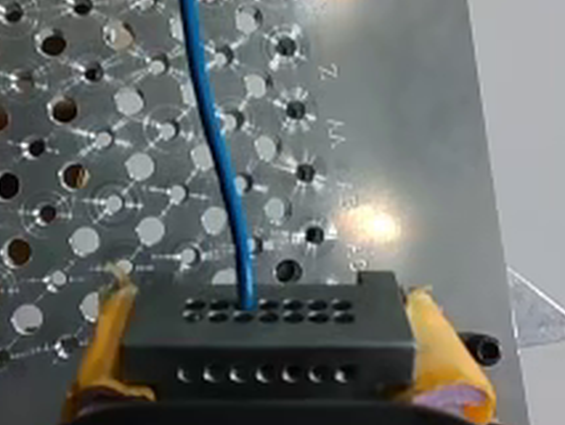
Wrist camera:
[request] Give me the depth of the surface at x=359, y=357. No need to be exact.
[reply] Approx. 10cm.
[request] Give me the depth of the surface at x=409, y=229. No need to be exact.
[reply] Approx. 26cm.
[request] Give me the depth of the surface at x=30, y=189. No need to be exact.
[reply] Approx. 23cm.
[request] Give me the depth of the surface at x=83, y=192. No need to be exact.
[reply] Approx. 24cm.
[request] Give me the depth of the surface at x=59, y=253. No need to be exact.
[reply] Approx. 24cm.
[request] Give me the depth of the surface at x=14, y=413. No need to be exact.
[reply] Approx. 23cm.
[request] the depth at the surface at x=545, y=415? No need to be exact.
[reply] Approx. 29cm.
